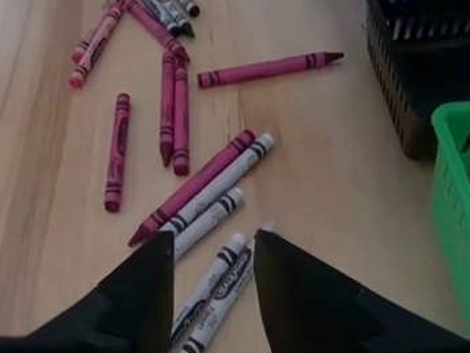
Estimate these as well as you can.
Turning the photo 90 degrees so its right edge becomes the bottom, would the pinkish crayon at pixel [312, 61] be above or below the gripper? below
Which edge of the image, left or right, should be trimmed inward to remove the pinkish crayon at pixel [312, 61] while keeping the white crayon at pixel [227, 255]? right
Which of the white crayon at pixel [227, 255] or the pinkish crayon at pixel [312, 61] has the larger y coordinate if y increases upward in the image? the pinkish crayon
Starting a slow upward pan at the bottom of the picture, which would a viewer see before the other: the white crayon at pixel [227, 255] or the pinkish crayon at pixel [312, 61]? the white crayon
